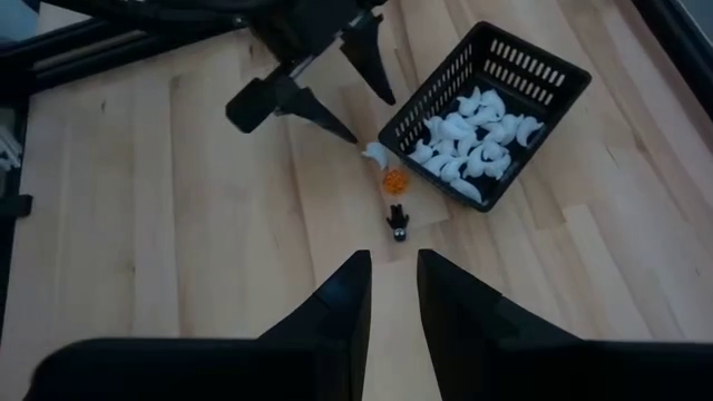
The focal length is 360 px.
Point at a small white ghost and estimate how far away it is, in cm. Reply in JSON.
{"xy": [530, 126], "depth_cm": 33.7}
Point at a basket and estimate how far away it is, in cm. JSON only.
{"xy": [494, 61], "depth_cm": 35.5}
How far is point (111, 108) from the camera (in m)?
0.442
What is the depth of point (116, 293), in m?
0.360
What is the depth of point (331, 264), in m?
0.337
